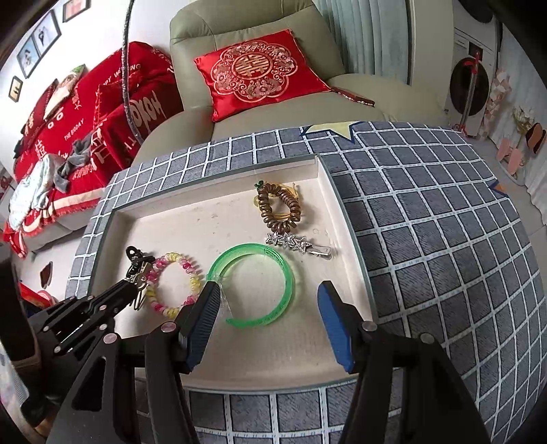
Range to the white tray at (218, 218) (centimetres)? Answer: 23.2 centimetres
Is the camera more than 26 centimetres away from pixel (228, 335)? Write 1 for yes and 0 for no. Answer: 0
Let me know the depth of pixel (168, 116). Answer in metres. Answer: 0.925 metres
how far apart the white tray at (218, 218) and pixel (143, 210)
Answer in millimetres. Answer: 120 millimetres
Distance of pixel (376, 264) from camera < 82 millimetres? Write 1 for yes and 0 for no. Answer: 0
